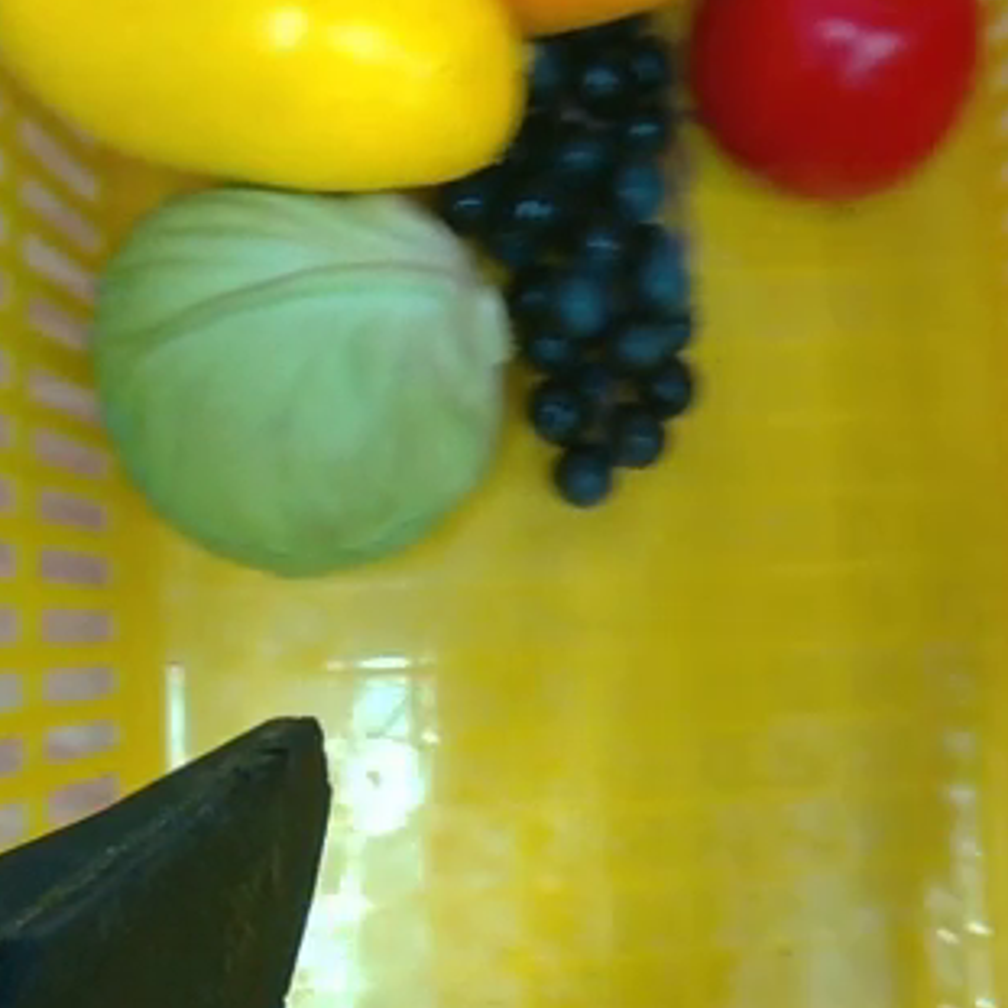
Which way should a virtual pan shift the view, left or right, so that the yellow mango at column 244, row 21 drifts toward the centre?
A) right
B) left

B

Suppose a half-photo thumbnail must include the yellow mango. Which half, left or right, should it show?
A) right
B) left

B

